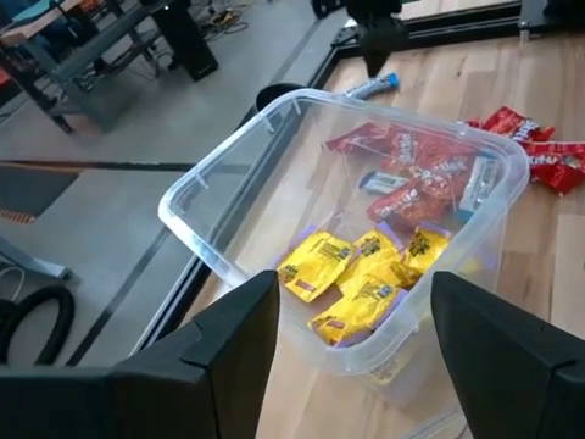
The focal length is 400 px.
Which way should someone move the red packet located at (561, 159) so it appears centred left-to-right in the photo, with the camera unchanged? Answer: left
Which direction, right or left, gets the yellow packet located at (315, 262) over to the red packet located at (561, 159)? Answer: right
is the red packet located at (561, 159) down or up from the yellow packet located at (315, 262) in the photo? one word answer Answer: up
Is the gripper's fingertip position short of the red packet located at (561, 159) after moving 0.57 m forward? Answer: no
